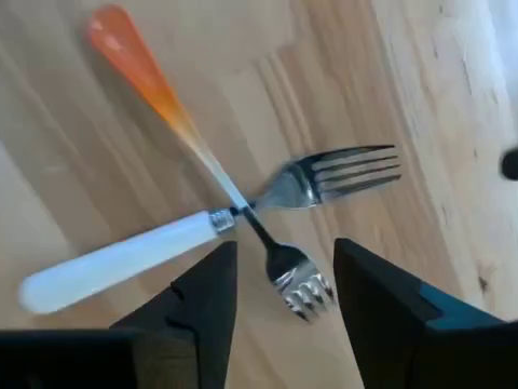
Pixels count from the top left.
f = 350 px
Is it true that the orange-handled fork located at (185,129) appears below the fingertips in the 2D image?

no

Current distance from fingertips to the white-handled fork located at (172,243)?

6.4 cm

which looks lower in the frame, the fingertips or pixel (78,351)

pixel (78,351)

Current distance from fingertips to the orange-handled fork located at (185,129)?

7.4 cm

